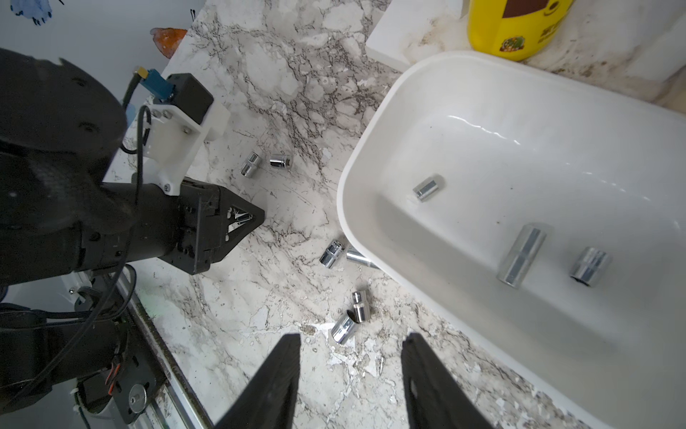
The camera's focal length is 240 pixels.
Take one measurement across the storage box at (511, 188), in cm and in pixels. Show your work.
True size ≈ 18.5 cm
Edge pixels: (511, 61), (511, 369)
Apparent size = 369 − 61 = 308 px
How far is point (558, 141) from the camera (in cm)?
18.9
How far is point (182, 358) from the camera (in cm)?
30.2
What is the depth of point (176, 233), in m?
0.201
